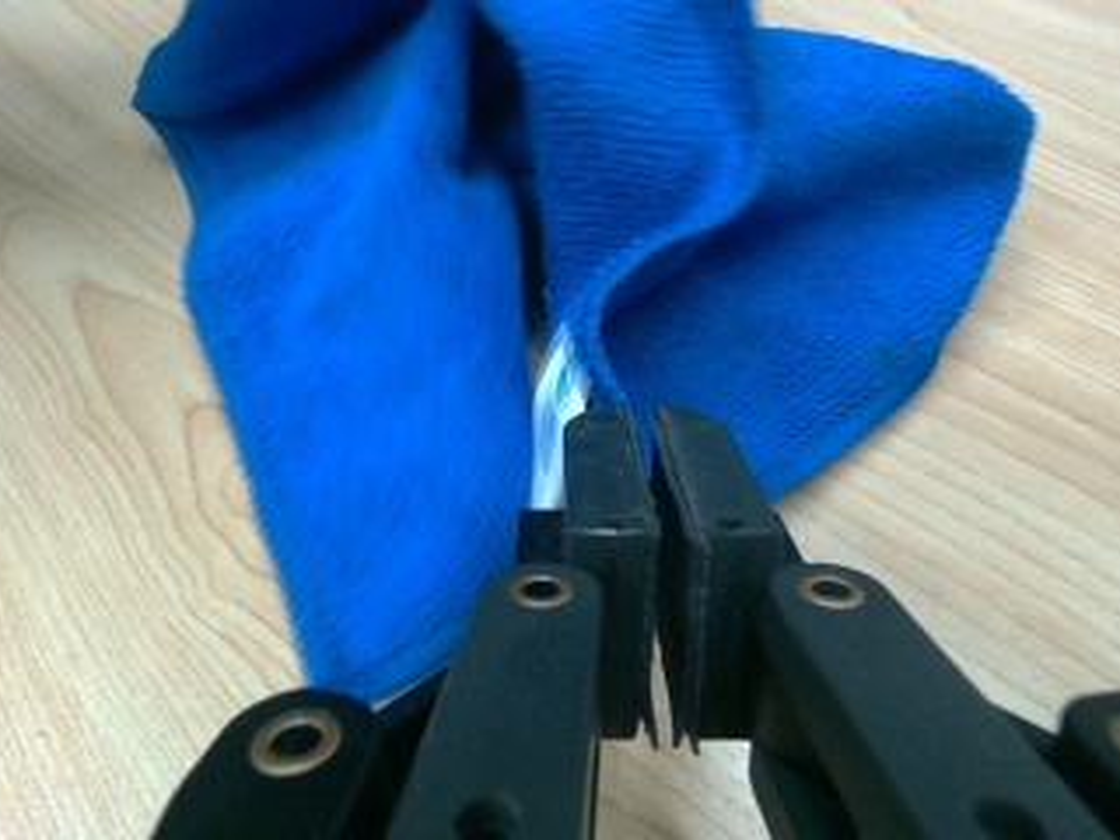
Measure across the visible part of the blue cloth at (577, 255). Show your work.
Actual size ≈ 17.3 cm
Edge pixels: (215, 372), (1028, 110)
Size in the image = √((1028 - 215)² + (372 - 110)²) = 854 px
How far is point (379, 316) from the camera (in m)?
0.16
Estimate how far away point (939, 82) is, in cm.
13.5
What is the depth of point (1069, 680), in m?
0.12
